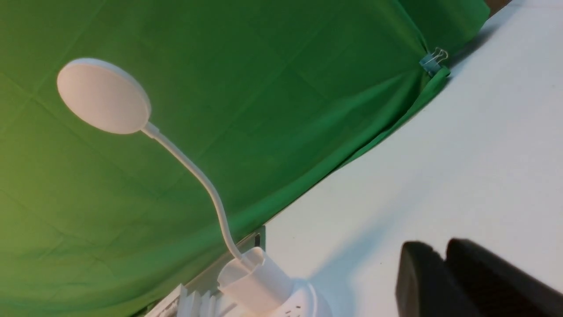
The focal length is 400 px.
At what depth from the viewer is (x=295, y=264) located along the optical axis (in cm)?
54.0

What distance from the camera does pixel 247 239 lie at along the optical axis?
69.1cm

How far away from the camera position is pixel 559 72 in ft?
1.513

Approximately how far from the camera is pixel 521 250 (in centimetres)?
32.7

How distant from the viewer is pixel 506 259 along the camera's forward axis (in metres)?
0.330

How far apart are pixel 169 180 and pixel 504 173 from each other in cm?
49.7

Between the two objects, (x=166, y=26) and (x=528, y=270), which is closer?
(x=528, y=270)

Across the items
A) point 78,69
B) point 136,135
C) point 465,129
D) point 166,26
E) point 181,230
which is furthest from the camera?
point 181,230

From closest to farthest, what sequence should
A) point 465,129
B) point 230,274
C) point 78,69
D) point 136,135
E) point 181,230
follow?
point 78,69 → point 230,274 → point 465,129 → point 136,135 → point 181,230

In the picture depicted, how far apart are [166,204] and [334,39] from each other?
0.388 meters

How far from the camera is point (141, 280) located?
2.382ft

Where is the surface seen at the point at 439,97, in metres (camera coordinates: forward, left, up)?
(0.611, -0.242, 0.100)

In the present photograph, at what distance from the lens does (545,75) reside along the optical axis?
475 millimetres

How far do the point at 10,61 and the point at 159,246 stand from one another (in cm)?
37.5

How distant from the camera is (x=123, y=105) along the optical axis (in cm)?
37.2

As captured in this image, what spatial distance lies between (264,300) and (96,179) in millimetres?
397

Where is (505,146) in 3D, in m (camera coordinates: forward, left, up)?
(0.432, -0.242, 0.017)

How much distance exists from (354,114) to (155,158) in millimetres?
335

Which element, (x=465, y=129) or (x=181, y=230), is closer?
(x=465, y=129)

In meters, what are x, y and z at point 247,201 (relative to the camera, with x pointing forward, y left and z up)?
(0.685, 0.058, -0.067)

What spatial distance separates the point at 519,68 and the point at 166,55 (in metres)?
0.490

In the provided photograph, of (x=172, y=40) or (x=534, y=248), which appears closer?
(x=534, y=248)

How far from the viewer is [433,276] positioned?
3.80 inches
